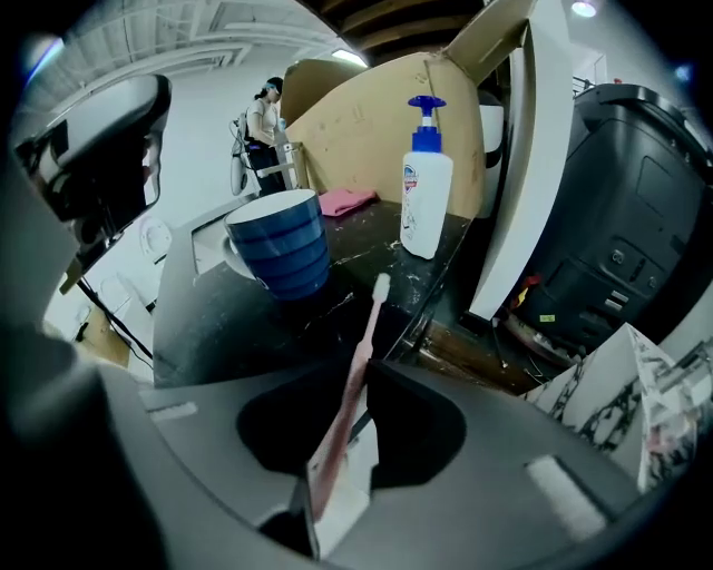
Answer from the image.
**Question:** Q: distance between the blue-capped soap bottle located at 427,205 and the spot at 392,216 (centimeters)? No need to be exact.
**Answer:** approx 16cm

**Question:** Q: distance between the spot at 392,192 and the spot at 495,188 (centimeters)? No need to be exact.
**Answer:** approx 102cm

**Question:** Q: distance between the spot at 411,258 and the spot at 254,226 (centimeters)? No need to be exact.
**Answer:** approx 17cm

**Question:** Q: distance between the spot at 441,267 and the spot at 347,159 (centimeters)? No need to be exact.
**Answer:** approx 35cm

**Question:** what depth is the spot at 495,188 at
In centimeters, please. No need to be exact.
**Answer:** 84cm or so.

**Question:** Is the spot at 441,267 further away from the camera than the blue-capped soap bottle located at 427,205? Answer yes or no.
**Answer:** yes

